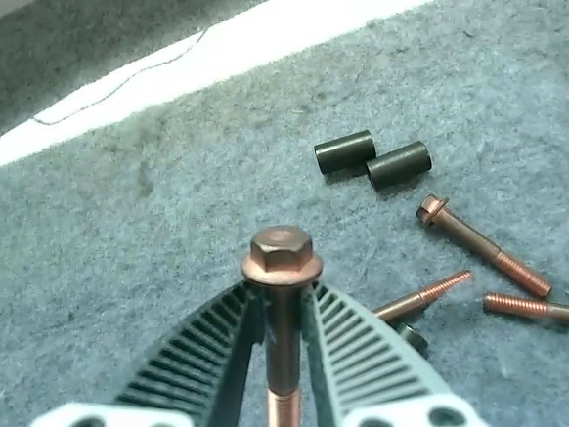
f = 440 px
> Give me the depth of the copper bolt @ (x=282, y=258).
roughly 0.105 m
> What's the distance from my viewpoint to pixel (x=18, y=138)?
roughly 0.350 m
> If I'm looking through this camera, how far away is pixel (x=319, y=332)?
roughly 0.095 m
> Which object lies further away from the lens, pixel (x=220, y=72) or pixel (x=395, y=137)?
pixel (x=220, y=72)
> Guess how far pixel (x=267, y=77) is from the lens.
roughly 0.308 m
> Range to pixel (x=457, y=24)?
roughly 0.283 m
